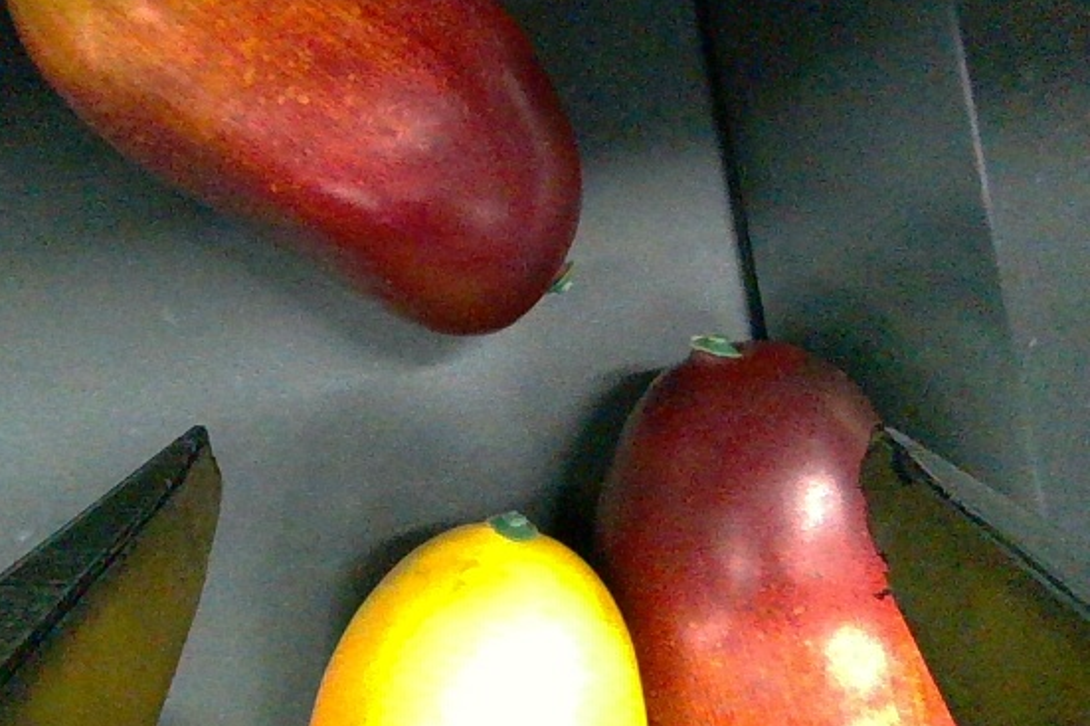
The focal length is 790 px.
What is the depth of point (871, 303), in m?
0.163
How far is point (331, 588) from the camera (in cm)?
16.4
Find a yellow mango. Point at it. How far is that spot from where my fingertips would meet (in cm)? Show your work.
Where the fingertips would meet: at (520, 449), depth ≈ 10.0 cm
Yellow mango: at (487, 641), depth ≈ 12.1 cm
Ahead = object depth − fingertip depth = 12.1 − 10.0 = 2.1 cm
Right of the fingertips ≈ -0.3 cm
Down from the fingertips ≈ 3.4 cm
Straight-line distance = √(ahead² + right² + down²) = √(2.1² + (-0.3)² + 3.4²) = 4.0 cm
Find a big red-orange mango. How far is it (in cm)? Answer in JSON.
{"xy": [301, 64], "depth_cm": 11.9}
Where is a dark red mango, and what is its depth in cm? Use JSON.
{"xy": [754, 543], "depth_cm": 13.0}
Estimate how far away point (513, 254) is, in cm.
13.1
